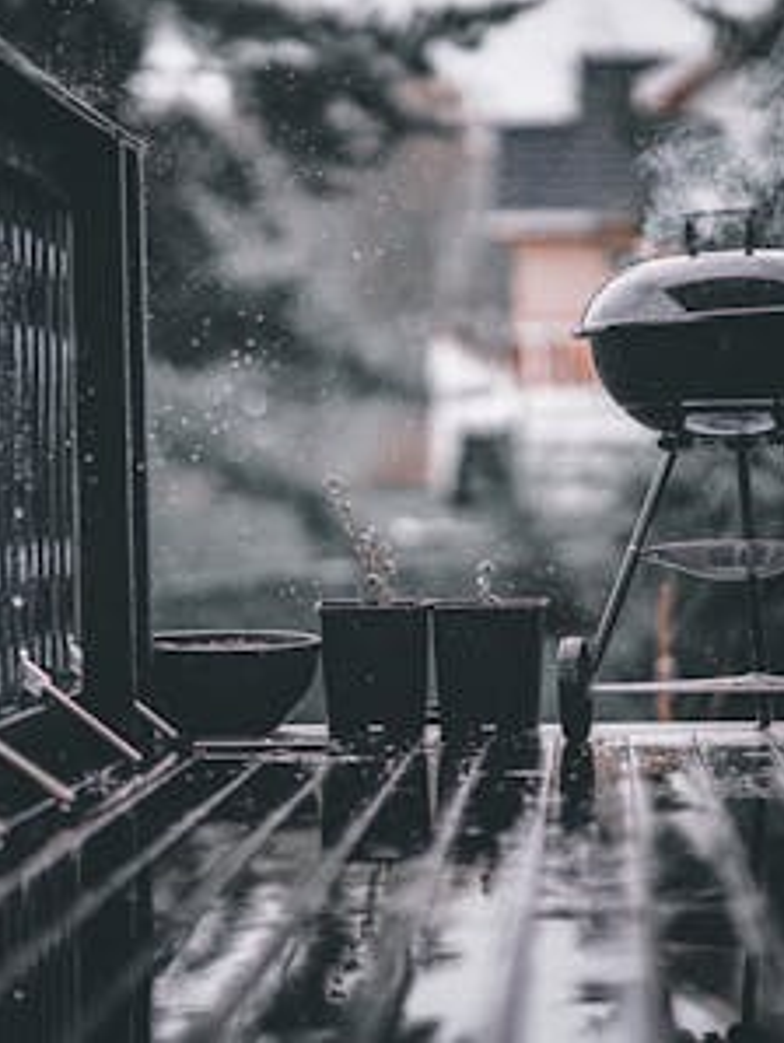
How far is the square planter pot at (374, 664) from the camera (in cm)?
528.9
